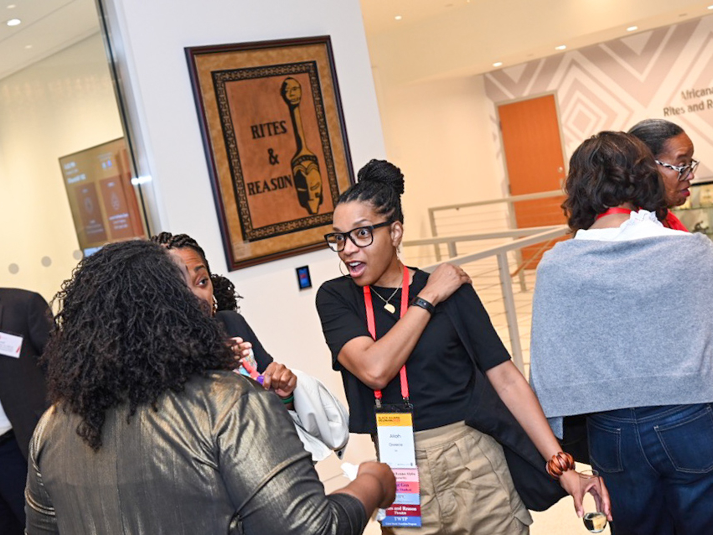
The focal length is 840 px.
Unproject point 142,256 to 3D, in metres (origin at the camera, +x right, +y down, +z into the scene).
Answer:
(-0.39, -0.02, 1.54)

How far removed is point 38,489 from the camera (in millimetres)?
1653

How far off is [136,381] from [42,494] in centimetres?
39

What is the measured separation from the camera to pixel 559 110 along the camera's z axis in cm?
1187

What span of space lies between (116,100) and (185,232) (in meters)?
0.71

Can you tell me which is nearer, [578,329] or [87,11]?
[578,329]

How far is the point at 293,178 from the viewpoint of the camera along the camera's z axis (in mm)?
4436

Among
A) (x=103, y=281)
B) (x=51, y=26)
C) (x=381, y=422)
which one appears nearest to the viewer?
(x=103, y=281)

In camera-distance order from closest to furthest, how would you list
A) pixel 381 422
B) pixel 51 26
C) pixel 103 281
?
pixel 103 281, pixel 381 422, pixel 51 26

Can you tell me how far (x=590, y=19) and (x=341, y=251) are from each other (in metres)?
8.34

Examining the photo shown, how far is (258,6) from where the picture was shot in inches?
170

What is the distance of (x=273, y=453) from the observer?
56.4 inches

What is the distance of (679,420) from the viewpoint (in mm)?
2033

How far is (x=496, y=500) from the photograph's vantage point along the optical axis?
2.06 metres

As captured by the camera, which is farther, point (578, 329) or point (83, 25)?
point (83, 25)

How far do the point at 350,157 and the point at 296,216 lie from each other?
0.49m

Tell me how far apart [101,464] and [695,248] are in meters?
1.42

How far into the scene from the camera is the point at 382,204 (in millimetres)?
2159

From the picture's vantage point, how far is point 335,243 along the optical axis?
2179 millimetres

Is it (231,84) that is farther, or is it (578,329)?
(231,84)

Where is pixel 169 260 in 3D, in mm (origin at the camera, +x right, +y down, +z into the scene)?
(-351, -12, 1576)

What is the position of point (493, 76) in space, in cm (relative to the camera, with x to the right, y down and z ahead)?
(205, -285, 1255)

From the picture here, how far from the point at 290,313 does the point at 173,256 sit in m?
2.82
